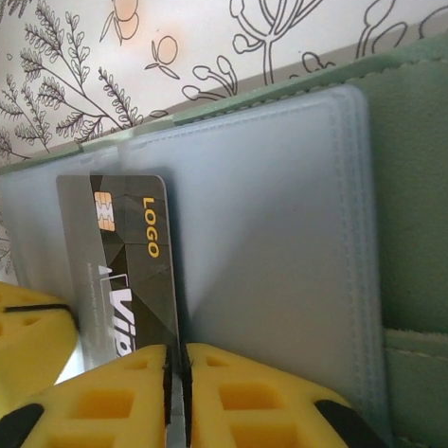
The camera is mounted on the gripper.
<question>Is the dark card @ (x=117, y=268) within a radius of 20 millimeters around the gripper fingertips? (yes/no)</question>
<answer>No.</answer>
